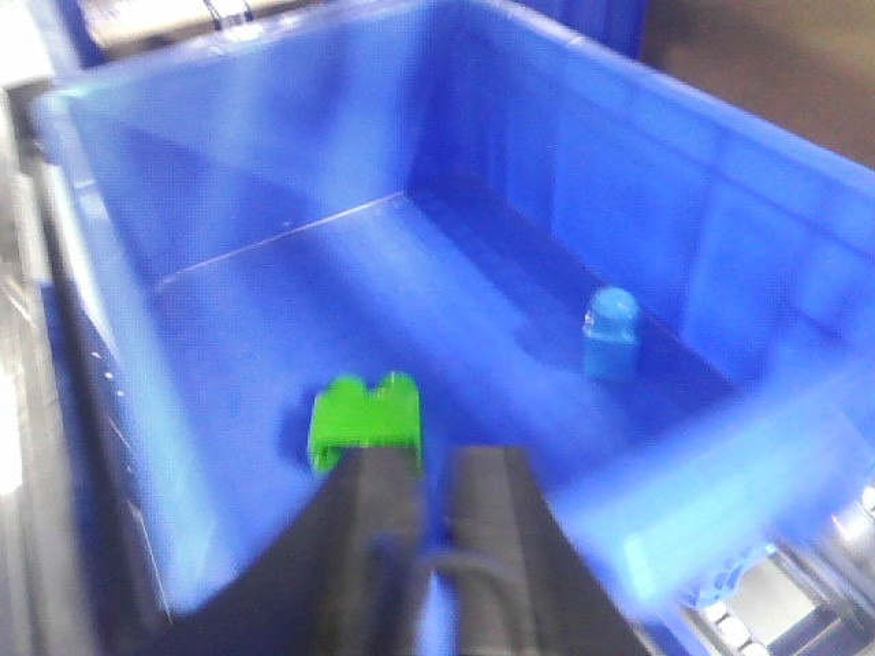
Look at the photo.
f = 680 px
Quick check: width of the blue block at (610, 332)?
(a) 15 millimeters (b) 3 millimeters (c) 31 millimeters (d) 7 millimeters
c
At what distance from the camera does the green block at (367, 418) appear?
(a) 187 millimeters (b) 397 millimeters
b
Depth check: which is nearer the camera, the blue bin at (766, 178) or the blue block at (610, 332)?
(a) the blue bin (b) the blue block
a
